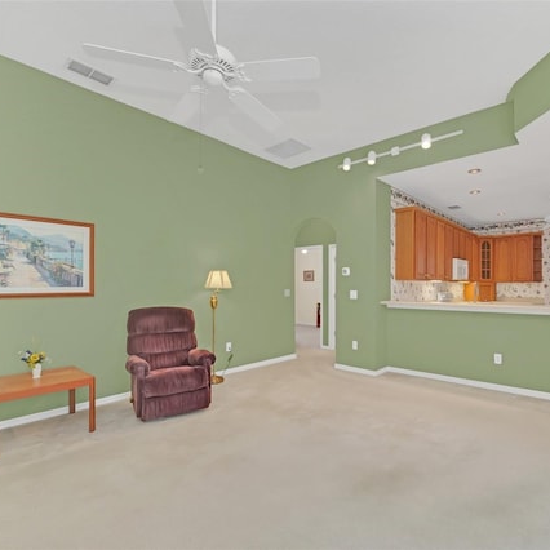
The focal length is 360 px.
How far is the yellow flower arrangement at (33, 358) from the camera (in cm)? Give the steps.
Opposite edges: (19, 358), (46, 358)
Actual span ≈ 22.6 cm
Apparent span = 46 - 19 = 27 px
Depth = focal length · actual span / apparent span = 360 · 22.6 / 27 = 301.3 cm
